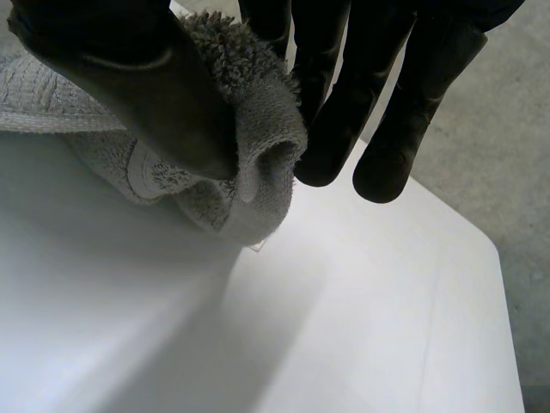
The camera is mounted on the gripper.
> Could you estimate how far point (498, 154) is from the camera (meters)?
0.639
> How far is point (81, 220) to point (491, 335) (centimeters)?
50.2
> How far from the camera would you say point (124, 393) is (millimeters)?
202
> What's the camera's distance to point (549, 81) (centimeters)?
56.5
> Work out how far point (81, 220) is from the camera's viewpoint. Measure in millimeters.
261
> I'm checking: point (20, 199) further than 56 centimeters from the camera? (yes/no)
No.
